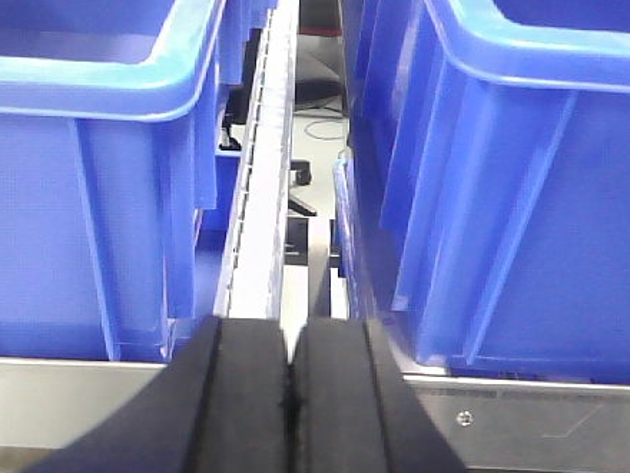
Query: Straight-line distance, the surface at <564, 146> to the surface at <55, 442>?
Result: approx 28.4 centimetres
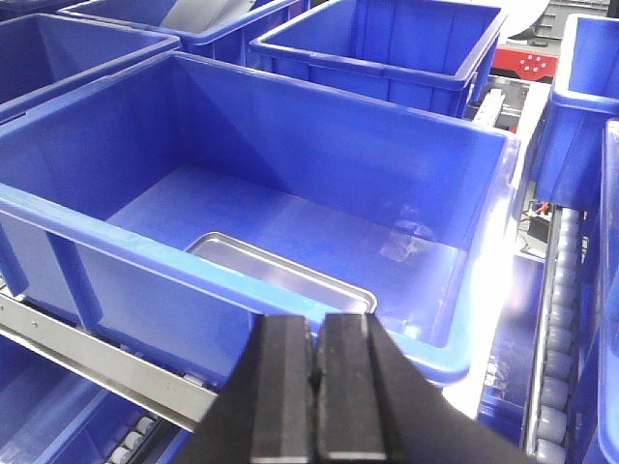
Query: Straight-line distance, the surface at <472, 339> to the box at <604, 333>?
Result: approx 12.0 centimetres
